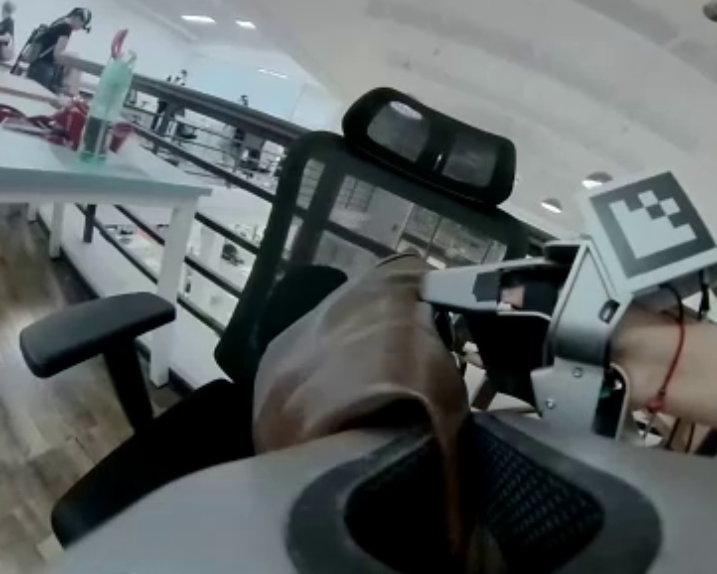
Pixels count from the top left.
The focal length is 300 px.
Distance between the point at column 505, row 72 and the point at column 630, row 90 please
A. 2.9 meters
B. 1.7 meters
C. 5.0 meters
B
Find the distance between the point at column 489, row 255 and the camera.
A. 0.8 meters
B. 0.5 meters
B
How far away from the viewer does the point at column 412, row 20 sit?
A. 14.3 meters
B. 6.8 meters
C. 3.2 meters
C
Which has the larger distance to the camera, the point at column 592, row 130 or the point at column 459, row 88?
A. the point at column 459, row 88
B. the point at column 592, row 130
A
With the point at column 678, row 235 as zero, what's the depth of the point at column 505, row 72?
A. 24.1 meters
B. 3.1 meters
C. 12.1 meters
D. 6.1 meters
B
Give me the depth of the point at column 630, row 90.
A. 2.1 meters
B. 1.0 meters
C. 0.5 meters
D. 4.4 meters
A
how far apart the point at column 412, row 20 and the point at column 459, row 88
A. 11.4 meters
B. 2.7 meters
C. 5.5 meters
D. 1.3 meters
D
